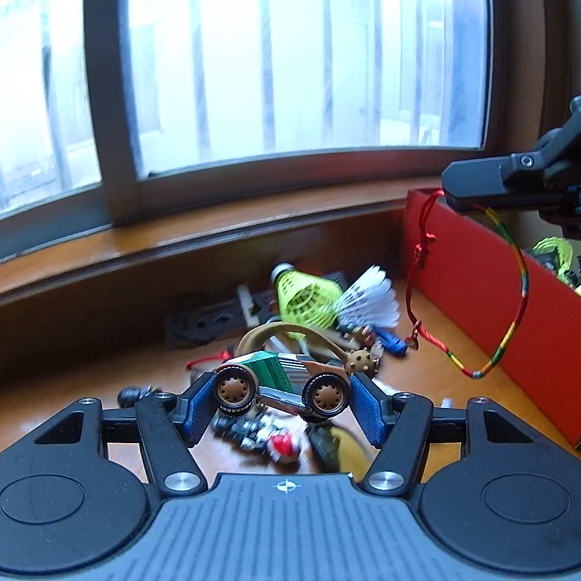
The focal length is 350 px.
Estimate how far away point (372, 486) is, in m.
0.06
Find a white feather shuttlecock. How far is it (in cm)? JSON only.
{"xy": [371, 299], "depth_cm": 33.8}
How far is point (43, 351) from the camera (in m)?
0.31
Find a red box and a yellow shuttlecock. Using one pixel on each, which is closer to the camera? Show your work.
Red box: pixel (556, 331), depth ≈ 22.8 cm
Yellow shuttlecock: pixel (306, 299), depth ≈ 33.3 cm
Depths: 22.8 < 33.3
Closer to the camera: red box
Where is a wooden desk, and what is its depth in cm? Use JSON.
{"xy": [47, 402], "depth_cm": 27.5}
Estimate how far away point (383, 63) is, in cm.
55.5
